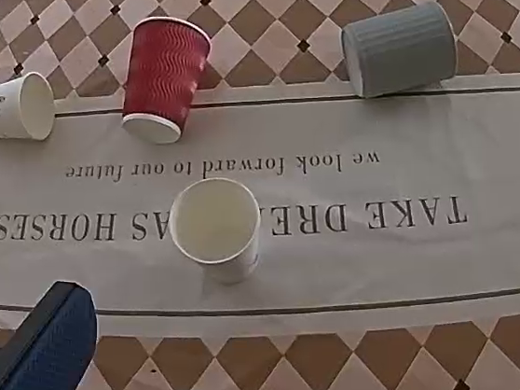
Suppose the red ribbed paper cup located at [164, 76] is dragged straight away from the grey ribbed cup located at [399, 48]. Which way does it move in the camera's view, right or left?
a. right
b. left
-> b. left
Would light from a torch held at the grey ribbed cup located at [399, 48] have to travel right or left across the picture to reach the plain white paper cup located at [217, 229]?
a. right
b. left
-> b. left
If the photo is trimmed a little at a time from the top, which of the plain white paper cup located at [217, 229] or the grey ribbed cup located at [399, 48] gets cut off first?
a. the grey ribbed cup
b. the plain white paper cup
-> a. the grey ribbed cup
